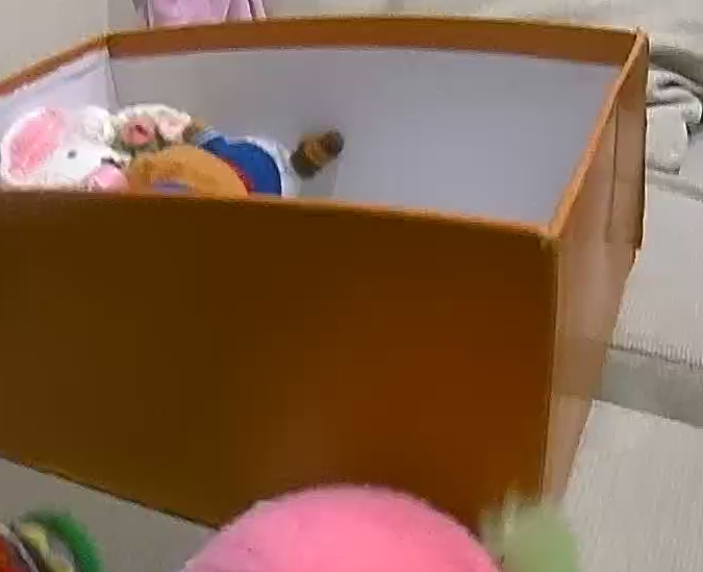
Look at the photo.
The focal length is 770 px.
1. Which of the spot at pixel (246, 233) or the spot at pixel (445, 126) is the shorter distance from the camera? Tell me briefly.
That would be the spot at pixel (246, 233).
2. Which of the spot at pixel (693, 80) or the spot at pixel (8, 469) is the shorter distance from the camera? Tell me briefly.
That would be the spot at pixel (8, 469).
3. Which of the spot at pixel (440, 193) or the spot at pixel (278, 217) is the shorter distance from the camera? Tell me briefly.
That would be the spot at pixel (278, 217).
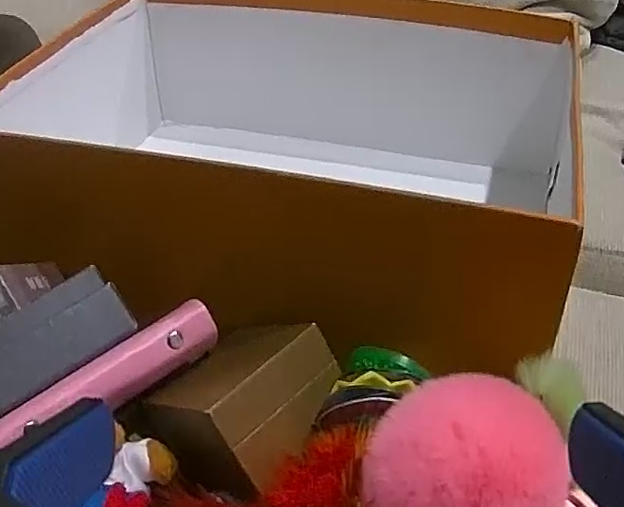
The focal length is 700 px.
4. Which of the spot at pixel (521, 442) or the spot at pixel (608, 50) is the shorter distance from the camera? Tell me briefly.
That would be the spot at pixel (521, 442).
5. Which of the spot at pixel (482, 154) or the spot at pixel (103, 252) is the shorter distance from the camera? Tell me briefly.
That would be the spot at pixel (103, 252).
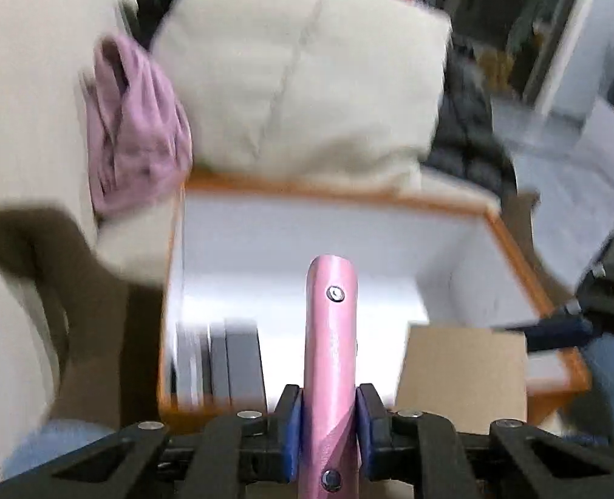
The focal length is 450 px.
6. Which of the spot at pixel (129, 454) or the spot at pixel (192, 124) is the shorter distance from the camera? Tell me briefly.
That would be the spot at pixel (129, 454).
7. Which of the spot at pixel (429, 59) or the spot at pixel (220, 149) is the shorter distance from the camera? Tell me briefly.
That would be the spot at pixel (220, 149).
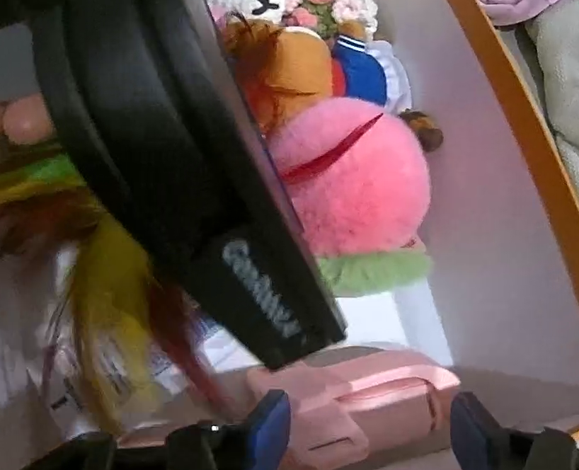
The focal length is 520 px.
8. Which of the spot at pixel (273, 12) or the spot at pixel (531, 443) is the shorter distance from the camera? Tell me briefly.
That would be the spot at pixel (531, 443).
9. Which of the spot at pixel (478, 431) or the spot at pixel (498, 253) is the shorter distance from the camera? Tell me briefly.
That would be the spot at pixel (478, 431).
